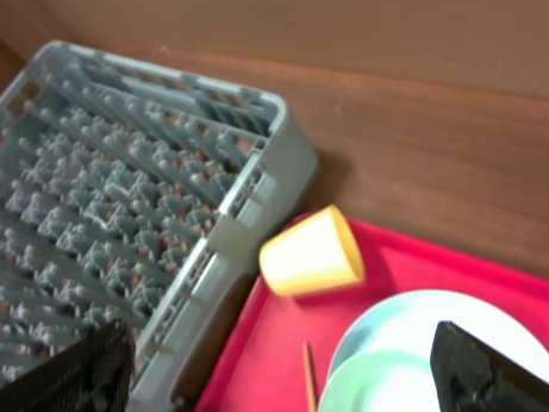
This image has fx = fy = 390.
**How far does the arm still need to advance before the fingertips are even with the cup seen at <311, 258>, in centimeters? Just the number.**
22.0

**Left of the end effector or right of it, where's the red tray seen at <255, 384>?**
left

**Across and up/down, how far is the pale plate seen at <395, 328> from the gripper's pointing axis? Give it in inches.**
right by 4.0, then down by 7.3

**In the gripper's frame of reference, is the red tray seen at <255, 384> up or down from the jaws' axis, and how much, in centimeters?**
down by 25.4

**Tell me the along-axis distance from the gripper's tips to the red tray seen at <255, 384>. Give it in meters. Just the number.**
0.196

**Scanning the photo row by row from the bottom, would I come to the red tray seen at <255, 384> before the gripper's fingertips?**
yes

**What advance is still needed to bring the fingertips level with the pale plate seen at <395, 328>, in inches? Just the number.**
7.9

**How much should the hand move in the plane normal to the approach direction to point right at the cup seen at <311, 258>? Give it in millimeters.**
right by 25, then down by 123

